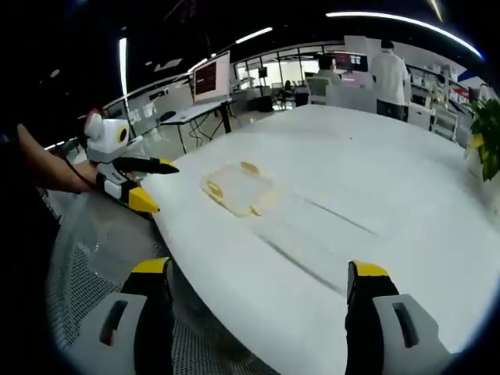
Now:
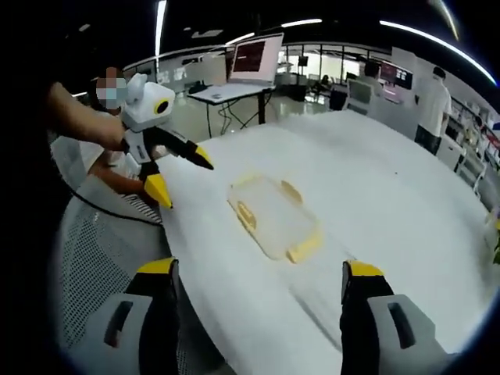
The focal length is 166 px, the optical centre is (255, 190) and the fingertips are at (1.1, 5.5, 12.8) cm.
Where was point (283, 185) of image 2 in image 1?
[243, 165]
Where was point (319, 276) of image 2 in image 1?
[282, 221]
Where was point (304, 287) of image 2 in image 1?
[269, 230]
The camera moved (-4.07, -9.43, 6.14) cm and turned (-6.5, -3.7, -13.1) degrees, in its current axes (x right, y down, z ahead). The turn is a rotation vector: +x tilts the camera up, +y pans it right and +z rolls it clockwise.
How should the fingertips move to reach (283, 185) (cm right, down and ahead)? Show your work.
Match in image 1: (243, 165)
Lens distortion: small
Without the rotation = (243, 165) rotated by (6.5, 3.7, 13.1) degrees = (262, 145)
Disparity in y = 145 - 185 = -40 px
Pixels from centre = 145 - 190 = -45 px
Depth = (focal length * move down - pixels from centre * move ahead) / disparity = (166 * (-9.43) - (-45) * 6.14) / (-40) = (-1565.38 - (-276.3)) / (-40) = -1289.08 / (-40) = 32.2 cm
Right of the camera = (x - centre x) * depth / focal length = (283 - 255) * 32.2 / 166 = 5.4 cm
Down from the camera = (y - centre y) * depth / focal length = (185 - 190) * 32.2 / 166 = -1.0 cm
Offset = (right, down, depth) - fingertips = (5.4, -1.0, 32.2) - (1.1, 5.5, 12.8) = (4.3, -6.5, 19.4) cm
Between the fingers? no
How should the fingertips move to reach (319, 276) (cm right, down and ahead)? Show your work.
Match in image 1: (282, 221)
Lens distortion: too large to triangulate
Depth: about 20.1 cm
Right of the camera: about 9.1 cm
Down from the camera: about 12.4 cm
Offset = (right, down, depth) - fingertips = (9.1, 12.4, 20.1) - (1.1, 5.5, 12.8) = (8.0, 6.9, 7.3) cm
Between the fingers? no
